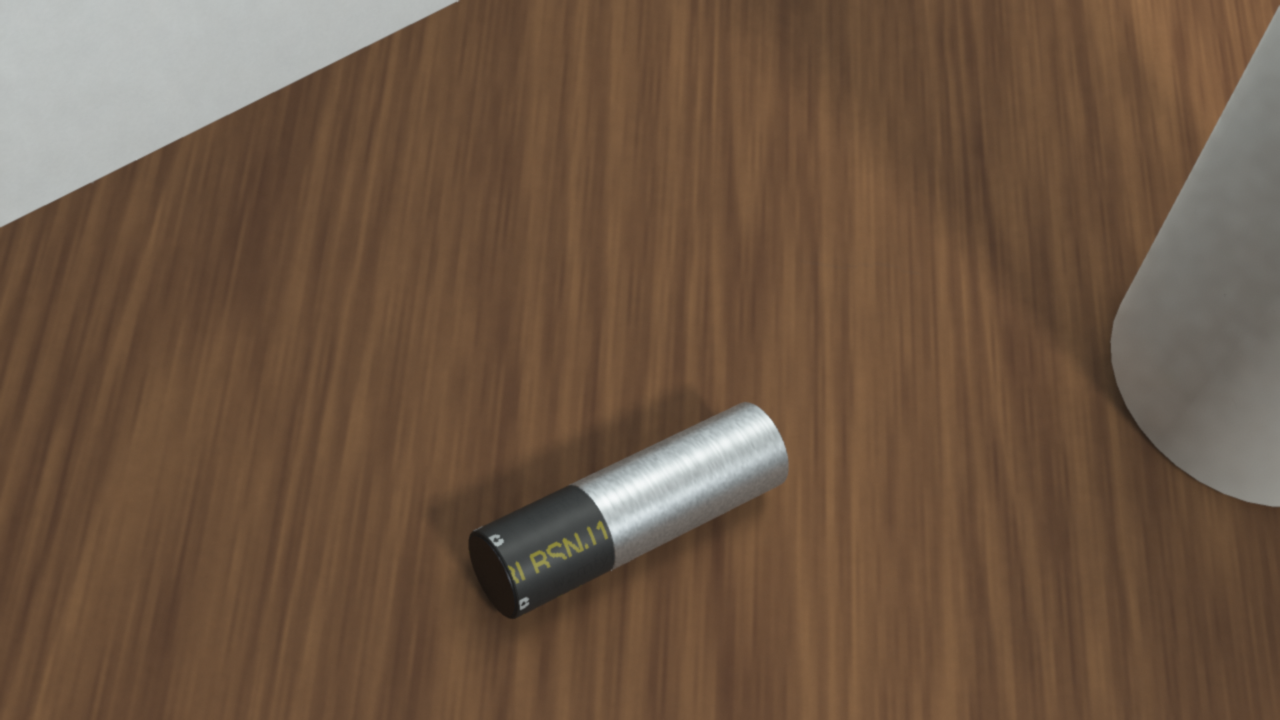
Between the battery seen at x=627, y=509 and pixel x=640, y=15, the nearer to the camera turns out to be the battery seen at x=627, y=509.
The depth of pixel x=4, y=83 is 0.283 metres.
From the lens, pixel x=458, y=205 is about 0.329 metres away.
